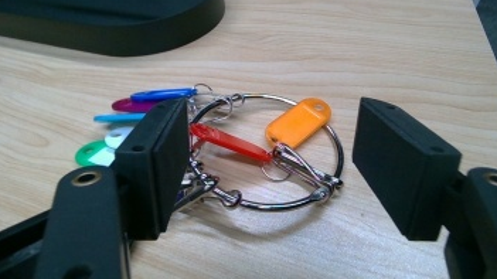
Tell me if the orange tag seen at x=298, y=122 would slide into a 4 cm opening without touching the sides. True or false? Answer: true
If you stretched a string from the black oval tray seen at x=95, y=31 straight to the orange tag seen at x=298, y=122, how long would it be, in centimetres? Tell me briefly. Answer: Somewhere around 18.1 cm.
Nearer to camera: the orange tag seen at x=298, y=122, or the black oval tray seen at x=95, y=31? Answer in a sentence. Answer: The orange tag is closer to the camera.
